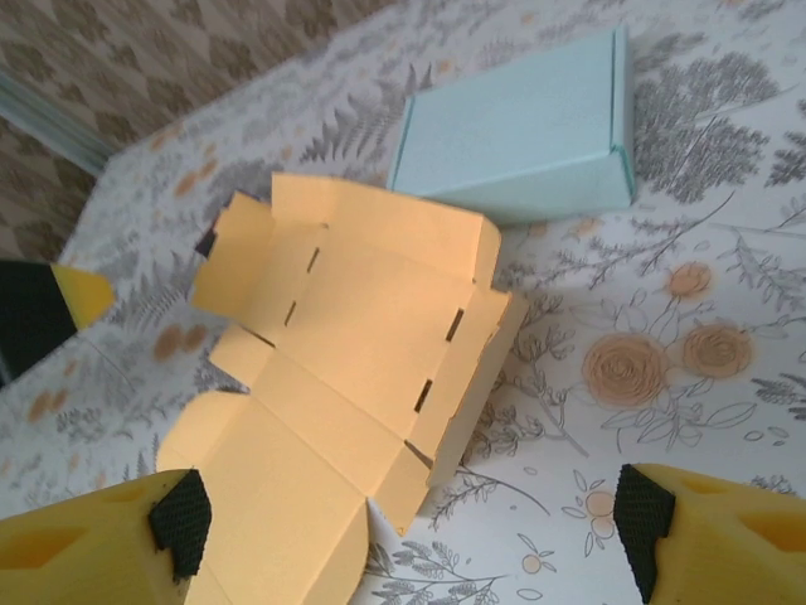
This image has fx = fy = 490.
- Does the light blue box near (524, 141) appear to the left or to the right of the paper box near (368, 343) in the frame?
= right
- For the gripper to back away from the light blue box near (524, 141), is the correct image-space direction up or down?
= down
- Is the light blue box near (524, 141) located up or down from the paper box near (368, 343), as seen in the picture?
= up
